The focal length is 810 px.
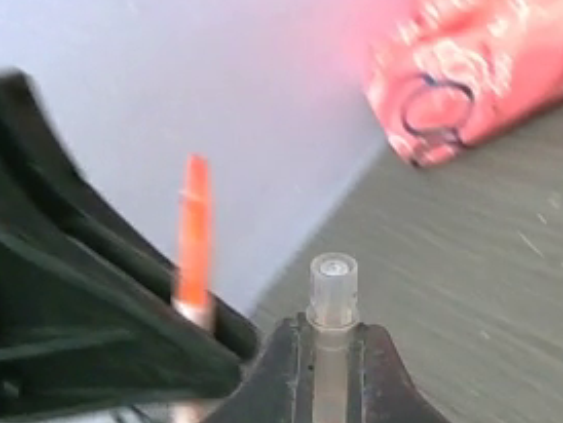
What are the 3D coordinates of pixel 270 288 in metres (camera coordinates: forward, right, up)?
(0.774, -0.010, -0.074)

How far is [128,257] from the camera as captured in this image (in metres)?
0.26

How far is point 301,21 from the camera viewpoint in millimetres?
805

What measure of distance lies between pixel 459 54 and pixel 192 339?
20.07 inches

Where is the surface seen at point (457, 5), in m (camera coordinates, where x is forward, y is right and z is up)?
(0.730, 0.160, 0.187)

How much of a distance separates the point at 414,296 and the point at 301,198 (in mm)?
249

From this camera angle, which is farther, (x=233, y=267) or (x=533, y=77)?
(x=233, y=267)

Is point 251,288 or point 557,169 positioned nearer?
point 557,169

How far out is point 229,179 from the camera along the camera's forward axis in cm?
80.6

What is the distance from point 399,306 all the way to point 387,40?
31.8cm

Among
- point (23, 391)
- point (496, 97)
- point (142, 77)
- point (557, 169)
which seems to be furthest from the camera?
point (142, 77)

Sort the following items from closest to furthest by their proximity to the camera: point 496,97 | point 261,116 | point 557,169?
point 557,169, point 496,97, point 261,116

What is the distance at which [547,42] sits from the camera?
2.014 feet

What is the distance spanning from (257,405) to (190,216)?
145 mm

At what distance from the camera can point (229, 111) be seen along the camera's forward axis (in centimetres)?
79.1

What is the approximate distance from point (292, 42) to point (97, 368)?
1.959 feet

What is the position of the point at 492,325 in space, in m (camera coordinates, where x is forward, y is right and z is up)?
(0.551, 0.147, -0.080)

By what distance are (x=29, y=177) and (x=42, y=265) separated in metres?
0.04

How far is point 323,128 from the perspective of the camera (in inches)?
33.09

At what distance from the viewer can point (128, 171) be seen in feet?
2.49

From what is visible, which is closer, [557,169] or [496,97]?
[557,169]

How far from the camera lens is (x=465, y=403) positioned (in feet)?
1.71

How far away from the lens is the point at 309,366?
0.12m
